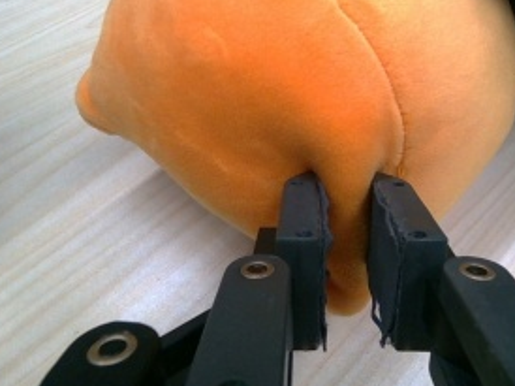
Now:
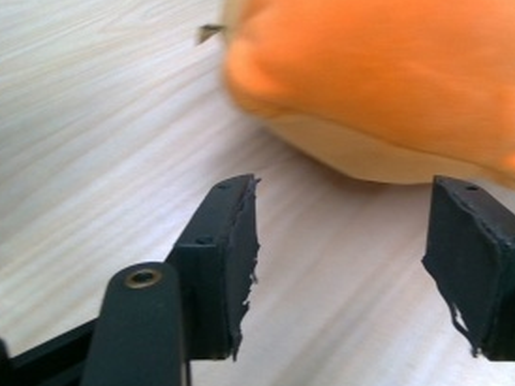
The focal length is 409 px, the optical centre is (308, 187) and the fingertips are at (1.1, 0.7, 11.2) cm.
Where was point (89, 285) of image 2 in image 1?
[62, 315]
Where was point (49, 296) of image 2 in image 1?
[19, 328]
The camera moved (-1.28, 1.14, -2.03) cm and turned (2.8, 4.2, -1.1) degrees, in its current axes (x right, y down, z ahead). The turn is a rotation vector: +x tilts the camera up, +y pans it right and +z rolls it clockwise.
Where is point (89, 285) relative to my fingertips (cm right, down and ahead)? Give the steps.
In image 1: (62, 315)
Lens distortion: small
Corrected for the turn = (62, 315) rotated by (-2.8, -4.2, 1.1) degrees = (12, 339)
Shift in x = 12 - 89 = -77 px
Pixels from centre = 12 - 308 = -296 px
Depth = (focal length * move right - pixels from centre * move ahead) / shift = (409 * (-1.28) - (-296) * (-2.03)) / (-77) = (-523.52 - 600.88) / (-77) = -1124.4 / (-77) = 14.6 cm
Right of the camera = (x - centre x) * depth / focal length = (89 - 308) * 14.6 / 409 = -7.8 cm
Down from the camera = (y - centre y) * depth / focal length = (285 - 187) * 14.6 / 409 = 3.5 cm
From the fingertips = (right, down, depth) - fingertips = (-7.8, 3.5, 14.6) - (1.1, 0.7, 11.2) = (-8.9, 2.8, 3.4) cm
Would the fingertips close on that exact spot? no
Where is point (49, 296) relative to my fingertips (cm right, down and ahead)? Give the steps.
In image 1: (19, 328)
Lens distortion: small
Corrected for the turn = (19, 328) rotated by (-2.8, -4.2, 1.1) degrees = (-38, 353)
Shift in x = -38 - 49 = -87 px
Pixels from centre = -38 - 308 = -346 px
Depth = (focal length * move right - pixels from centre * move ahead) / shift = (409 * (-1.28) - (-346) * (-2.03)) / (-87) = (-523.52 - 702.38) / (-87) = -1225.9 / (-87) = 14.1 cm
Right of the camera = (x - centre x) * depth / focal length = (49 - 308) * 14.1 / 409 = -8.9 cm
Down from the camera = (y - centre y) * depth / focal length = (296 - 187) * 14.1 / 409 = 3.8 cm
From the fingertips = (right, down, depth) - fingertips = (-8.9, 3.8, 14.1) - (1.1, 0.7, 11.2) = (-10.0, 3.1, 2.9) cm
Would the fingertips close on that exact spot? no
